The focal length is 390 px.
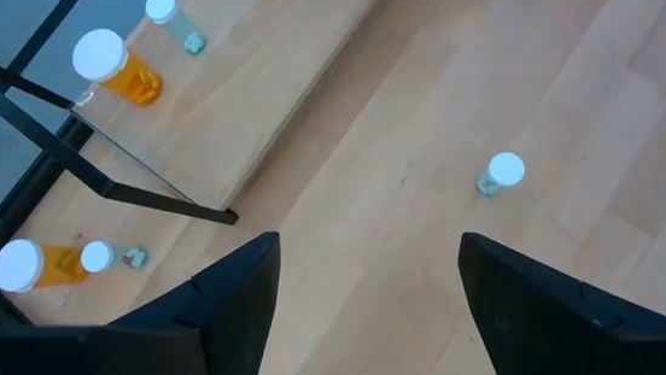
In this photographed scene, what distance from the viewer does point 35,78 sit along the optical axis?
5.201 feet

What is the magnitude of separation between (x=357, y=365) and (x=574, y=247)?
0.219 m

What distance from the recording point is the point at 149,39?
0.394m

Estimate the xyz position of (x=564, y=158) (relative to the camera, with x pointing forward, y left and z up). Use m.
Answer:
(0.358, -0.213, 0.027)

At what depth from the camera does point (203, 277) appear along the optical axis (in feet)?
0.252

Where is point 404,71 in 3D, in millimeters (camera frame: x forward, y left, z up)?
(397, -73, 118)

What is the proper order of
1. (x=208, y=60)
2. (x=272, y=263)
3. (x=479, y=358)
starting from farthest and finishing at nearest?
(x=208, y=60), (x=479, y=358), (x=272, y=263)

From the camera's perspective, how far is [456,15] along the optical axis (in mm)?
401

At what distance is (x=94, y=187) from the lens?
21.4 cm

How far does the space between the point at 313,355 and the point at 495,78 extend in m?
0.316

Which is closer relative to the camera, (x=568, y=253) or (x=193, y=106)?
(x=568, y=253)

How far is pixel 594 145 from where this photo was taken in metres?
0.356

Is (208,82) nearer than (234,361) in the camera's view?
No

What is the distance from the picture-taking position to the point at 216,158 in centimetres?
35.9

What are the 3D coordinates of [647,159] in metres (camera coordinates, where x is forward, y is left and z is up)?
(0.347, -0.282, 0.025)

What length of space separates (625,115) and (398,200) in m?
0.224

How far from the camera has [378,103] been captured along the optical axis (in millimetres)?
394

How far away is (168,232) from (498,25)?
396 millimetres

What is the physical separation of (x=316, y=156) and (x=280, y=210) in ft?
0.213

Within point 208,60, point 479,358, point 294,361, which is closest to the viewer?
point 479,358

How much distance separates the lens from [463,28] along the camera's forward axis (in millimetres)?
397

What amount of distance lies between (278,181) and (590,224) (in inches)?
11.44

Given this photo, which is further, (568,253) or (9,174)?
(9,174)
